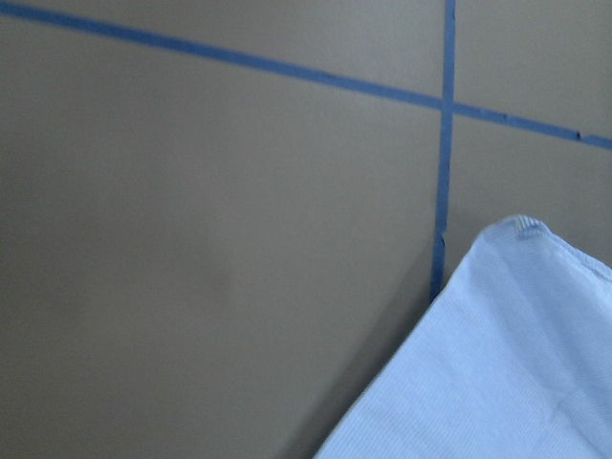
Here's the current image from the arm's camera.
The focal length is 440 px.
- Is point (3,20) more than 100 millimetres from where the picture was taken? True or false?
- true
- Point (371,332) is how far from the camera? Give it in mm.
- about 289 millimetres
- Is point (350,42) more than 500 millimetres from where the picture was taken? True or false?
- false
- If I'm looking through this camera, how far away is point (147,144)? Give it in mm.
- about 272 millimetres
